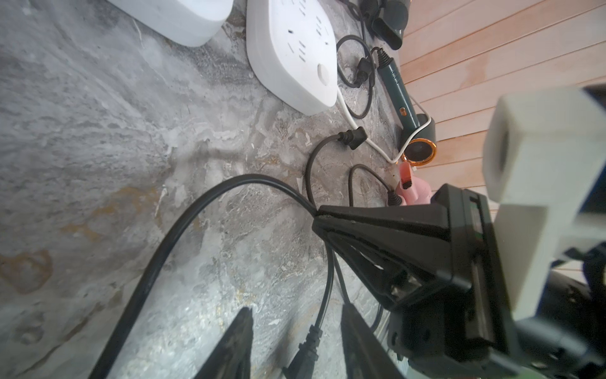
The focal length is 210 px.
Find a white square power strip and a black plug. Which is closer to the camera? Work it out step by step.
White square power strip: at (291, 46), depth ≈ 16.1 cm
Black plug: at (352, 138), depth ≈ 26.7 cm
Comparison: 16.1 < 26.7
Closer: white square power strip
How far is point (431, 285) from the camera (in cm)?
11.2
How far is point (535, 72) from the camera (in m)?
0.497
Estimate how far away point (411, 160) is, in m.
0.519
